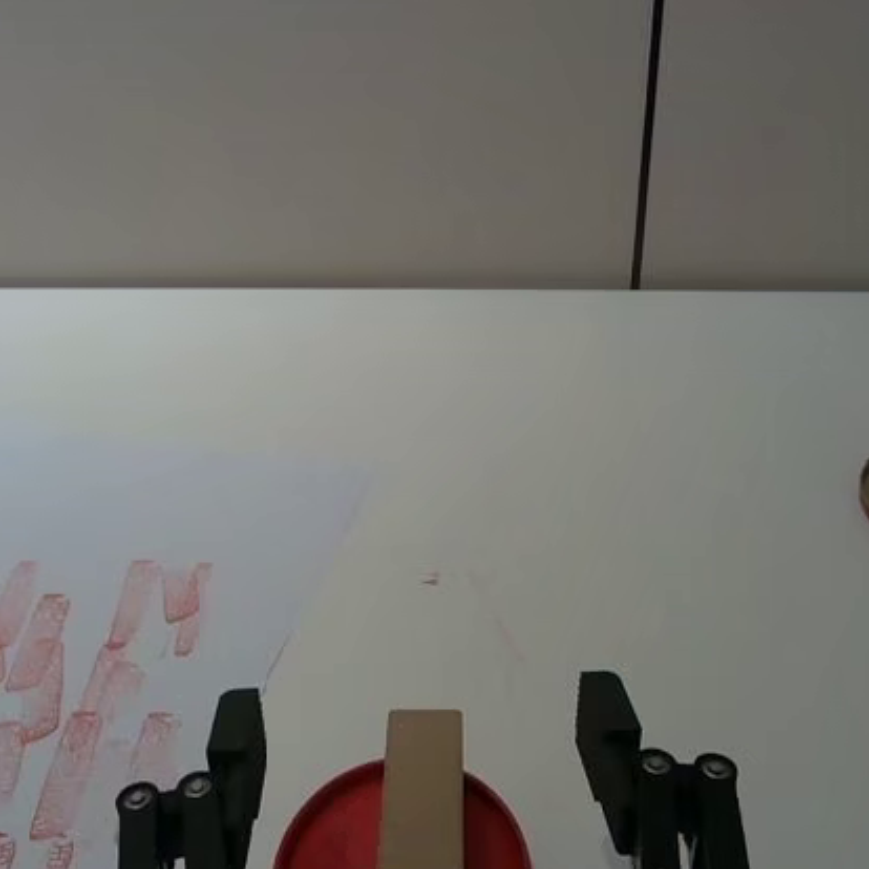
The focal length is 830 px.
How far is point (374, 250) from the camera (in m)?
0.454
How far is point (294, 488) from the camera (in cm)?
34.1
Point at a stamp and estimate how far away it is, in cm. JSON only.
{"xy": [422, 786], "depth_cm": 14.6}
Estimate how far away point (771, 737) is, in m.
0.240
